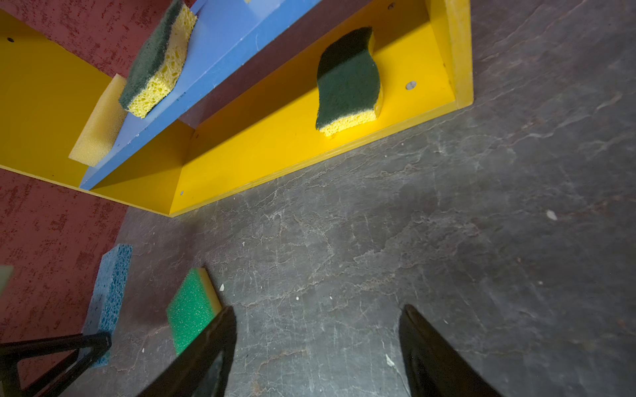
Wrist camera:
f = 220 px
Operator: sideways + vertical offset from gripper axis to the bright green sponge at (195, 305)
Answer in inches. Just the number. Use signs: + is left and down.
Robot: (5.9, 6.0)
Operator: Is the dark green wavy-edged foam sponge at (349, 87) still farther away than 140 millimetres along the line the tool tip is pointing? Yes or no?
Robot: yes
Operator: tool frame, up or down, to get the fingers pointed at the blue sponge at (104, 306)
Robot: down
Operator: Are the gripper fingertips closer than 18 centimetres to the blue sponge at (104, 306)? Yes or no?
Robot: no
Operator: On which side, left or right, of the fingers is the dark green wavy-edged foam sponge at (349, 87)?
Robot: right
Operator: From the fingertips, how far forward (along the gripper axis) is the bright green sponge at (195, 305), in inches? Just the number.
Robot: 5.0
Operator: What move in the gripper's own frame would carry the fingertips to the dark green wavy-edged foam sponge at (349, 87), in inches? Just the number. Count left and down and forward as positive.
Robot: (-1.4, -3.0, 7.4)
